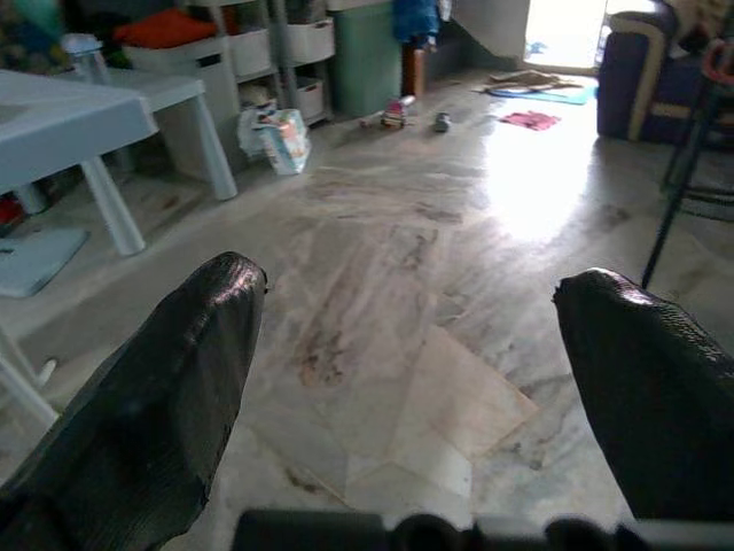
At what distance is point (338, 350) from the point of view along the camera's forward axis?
1.042 metres

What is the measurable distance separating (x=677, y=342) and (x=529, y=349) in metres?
0.997

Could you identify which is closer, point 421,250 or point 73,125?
point 73,125

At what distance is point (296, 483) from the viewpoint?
811 millimetres

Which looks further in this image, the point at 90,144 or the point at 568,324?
the point at 90,144

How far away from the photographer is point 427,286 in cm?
120.0

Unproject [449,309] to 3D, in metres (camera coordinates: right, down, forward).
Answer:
(0.194, 0.092, 1.127)

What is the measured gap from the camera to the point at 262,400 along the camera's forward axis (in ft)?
3.121

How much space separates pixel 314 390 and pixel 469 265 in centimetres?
54.7

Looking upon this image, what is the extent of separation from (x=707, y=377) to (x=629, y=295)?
2.2 cm

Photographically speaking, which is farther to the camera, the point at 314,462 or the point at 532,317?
the point at 532,317

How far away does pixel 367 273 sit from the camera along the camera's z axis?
1258mm

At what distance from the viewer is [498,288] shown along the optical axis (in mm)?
1172

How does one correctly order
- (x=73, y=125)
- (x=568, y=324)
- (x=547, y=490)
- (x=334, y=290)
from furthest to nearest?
(x=334, y=290)
(x=547, y=490)
(x=73, y=125)
(x=568, y=324)

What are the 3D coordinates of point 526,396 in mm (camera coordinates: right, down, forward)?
(310, 245, 914)

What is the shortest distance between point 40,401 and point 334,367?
0.518 m

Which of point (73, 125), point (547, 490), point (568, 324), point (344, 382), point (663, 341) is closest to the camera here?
point (663, 341)

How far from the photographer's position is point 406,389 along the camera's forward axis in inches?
37.22

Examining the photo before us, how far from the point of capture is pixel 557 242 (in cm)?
131.2

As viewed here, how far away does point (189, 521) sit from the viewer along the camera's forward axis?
0.244 feet

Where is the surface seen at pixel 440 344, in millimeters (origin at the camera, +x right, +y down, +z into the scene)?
(160, 163, 1036)

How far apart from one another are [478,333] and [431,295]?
0.550 ft
